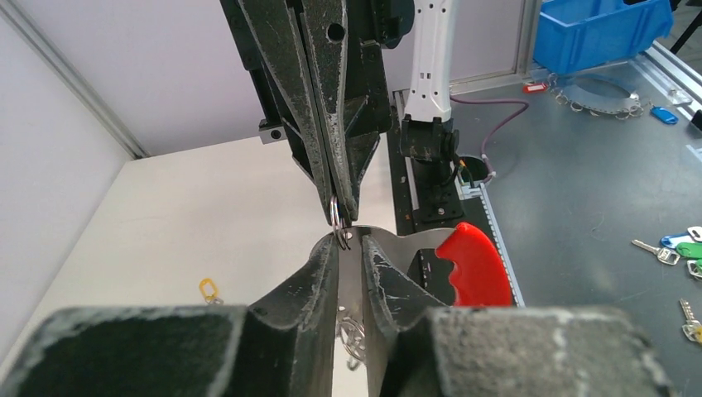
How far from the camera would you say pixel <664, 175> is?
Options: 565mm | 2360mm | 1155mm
565mm
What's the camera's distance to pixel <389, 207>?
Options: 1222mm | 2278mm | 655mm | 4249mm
655mm
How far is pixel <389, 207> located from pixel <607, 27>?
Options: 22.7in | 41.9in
22.7in
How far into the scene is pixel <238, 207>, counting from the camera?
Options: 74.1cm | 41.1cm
74.1cm
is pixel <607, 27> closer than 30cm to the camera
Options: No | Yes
No
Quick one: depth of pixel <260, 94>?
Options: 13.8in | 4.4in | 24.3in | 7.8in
7.8in
